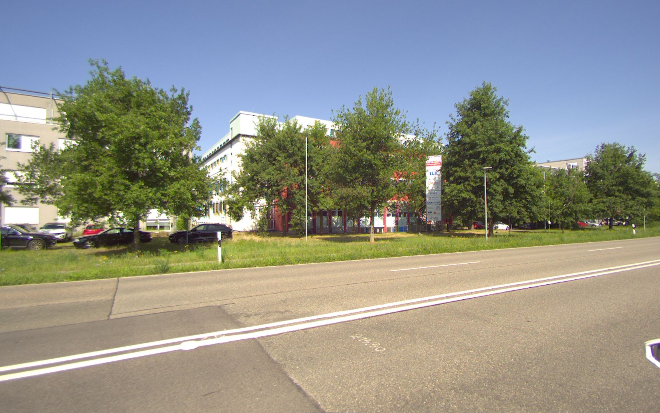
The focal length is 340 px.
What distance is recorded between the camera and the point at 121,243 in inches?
878

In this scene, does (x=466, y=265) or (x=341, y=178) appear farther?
(x=341, y=178)

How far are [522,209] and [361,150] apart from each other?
1733cm

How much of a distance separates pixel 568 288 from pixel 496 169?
2642 cm

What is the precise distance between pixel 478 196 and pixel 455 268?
76.8 feet

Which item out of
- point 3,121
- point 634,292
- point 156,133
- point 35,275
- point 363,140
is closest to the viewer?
point 634,292

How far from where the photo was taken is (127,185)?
1491cm

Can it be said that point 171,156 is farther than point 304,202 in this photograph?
No

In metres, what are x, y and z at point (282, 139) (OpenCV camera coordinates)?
(-5.08, -6.82, 34.56)

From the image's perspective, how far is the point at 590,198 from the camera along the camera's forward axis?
46247 mm

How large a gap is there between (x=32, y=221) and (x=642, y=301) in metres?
42.1

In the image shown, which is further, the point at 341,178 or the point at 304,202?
the point at 304,202

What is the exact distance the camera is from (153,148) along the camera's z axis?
51.3 ft

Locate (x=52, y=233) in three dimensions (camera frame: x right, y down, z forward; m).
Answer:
(-18.19, 1.49, 21.94)

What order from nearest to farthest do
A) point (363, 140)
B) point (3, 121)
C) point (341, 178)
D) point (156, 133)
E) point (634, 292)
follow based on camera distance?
point (634, 292) → point (156, 133) → point (363, 140) → point (341, 178) → point (3, 121)

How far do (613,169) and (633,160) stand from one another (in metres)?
2.34

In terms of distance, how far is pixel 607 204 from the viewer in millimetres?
46046

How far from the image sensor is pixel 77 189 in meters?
14.1

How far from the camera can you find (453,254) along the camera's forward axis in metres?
13.1

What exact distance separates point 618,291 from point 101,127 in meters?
17.9

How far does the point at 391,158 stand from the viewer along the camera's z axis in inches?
930

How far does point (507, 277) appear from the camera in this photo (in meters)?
7.63

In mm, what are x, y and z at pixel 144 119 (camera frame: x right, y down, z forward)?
(-9140, -4161, 16482)
